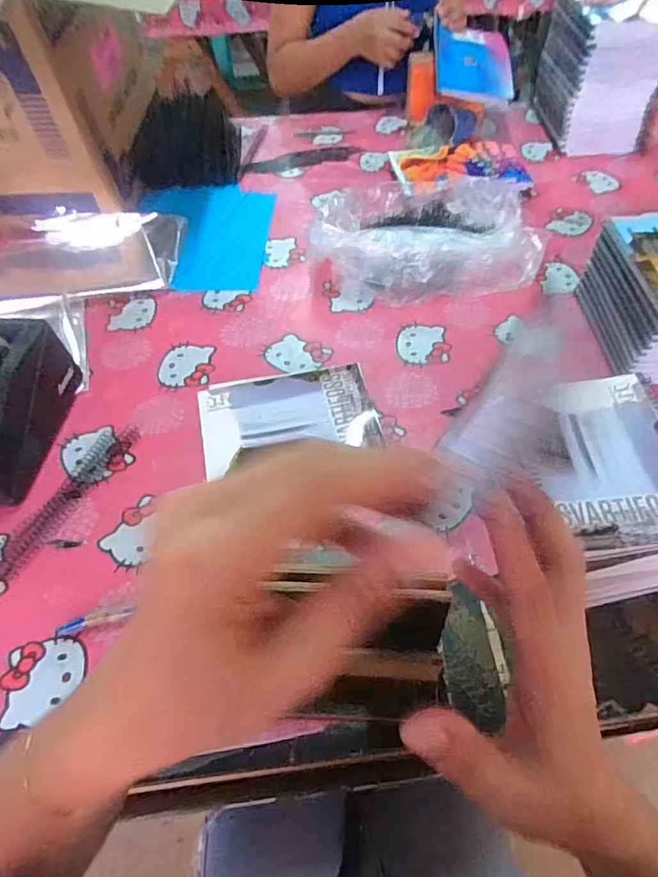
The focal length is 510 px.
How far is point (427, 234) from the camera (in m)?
0.73
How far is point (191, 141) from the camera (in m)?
0.91
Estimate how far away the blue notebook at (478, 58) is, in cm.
95.6
